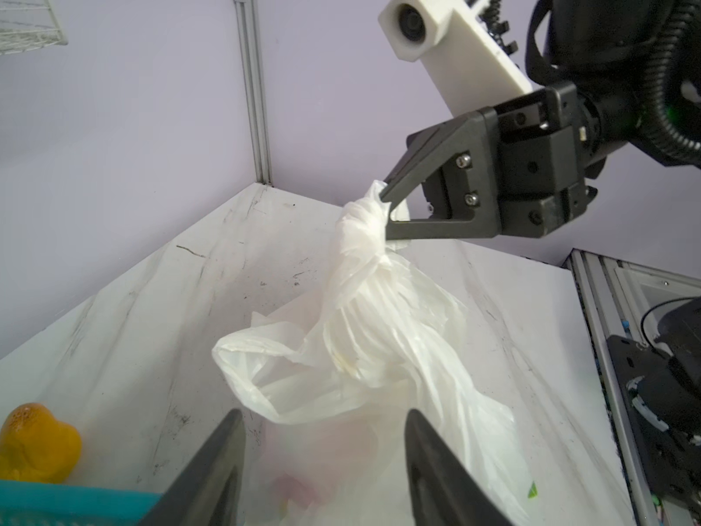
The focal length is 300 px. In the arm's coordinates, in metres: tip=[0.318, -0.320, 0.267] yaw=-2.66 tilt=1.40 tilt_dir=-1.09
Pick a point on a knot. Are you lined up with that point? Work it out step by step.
Knot: pixel (362, 222)
Going straight down, the gripper lands: below the image
Offset right in the image ~ 0.018 m
Offset up in the image ~ 0.079 m
Image right, in the arm's axes = (cos(yaw), sin(yaw)) = (cos(-2.66), sin(-2.66)) = (-0.886, -0.463)
Image up, in the arm's axes = (-sin(yaw), cos(yaw)) = (0.463, -0.886)
Move = offset right * image right + offset up * image up = 0.018 * (-0.886, -0.463) + 0.079 * (0.463, -0.886) = (0.021, -0.078) m
Target = tip + move = (0.318, -0.320) + (0.021, -0.078) = (0.339, -0.398) m
Length of the move = sqrt(0.021**2 + (-0.078)**2) = 0.081 m
Lined up (within 0.02 m)? 0.081 >= 0.02, so no
